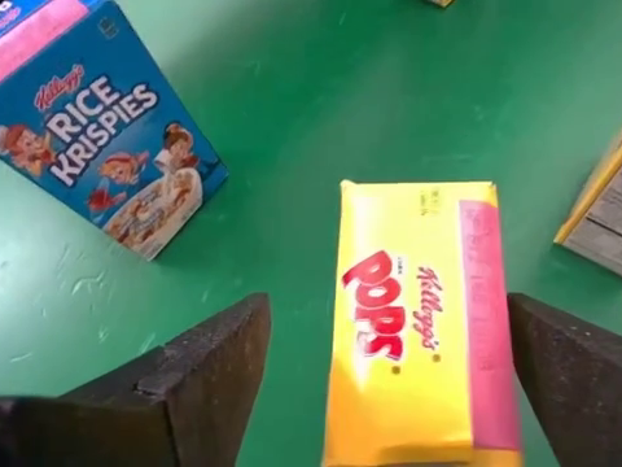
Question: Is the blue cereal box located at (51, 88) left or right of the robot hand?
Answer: It's left for the blue cereal box located at (51, 88).

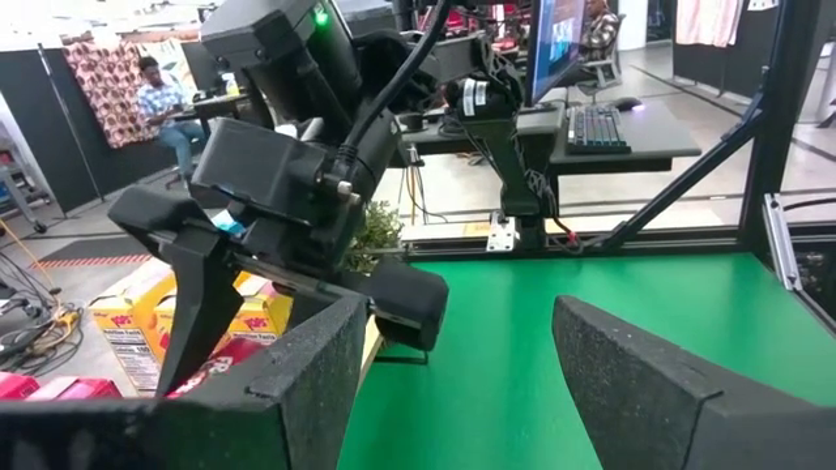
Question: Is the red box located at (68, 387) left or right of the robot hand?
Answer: It's left for the red box located at (68, 387).

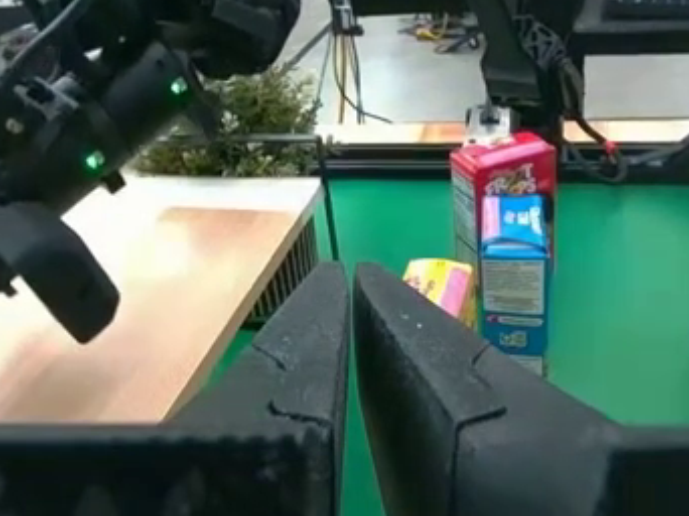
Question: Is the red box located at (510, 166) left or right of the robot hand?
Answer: It's right for the red box located at (510, 166).

